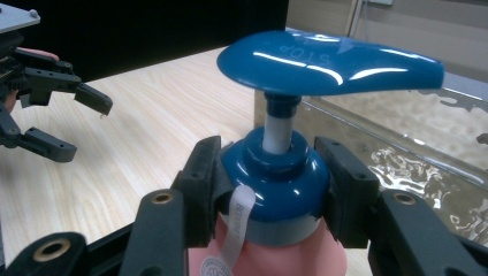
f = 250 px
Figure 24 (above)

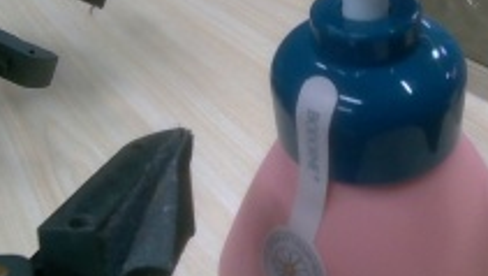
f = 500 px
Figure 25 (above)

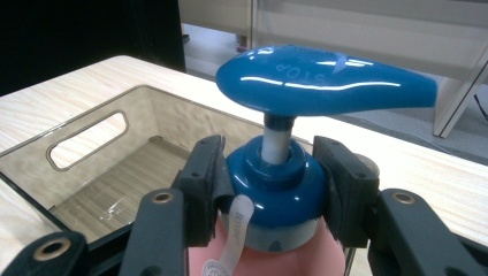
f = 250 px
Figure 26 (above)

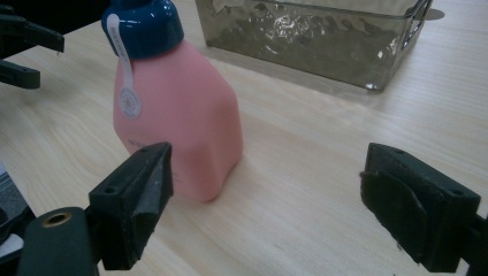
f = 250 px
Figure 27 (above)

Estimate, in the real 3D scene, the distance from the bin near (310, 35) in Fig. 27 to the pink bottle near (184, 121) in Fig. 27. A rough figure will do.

roughly 185 mm

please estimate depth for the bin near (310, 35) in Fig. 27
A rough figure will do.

258 mm, roughly.

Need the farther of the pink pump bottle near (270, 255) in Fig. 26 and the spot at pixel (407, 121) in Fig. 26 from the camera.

The spot at pixel (407, 121) in Fig. 26 is the more distant one.

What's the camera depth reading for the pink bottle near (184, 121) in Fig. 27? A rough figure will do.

138 mm.

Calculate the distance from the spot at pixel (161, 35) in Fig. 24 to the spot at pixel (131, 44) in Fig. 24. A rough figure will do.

Roughly 142 mm.

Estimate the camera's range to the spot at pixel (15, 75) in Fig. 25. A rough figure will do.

270 mm or so.

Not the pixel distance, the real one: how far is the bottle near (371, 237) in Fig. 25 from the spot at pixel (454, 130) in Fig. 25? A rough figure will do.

Estimated: 26 mm.

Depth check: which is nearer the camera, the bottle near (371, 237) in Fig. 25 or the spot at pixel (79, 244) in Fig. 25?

That's the spot at pixel (79, 244) in Fig. 25.

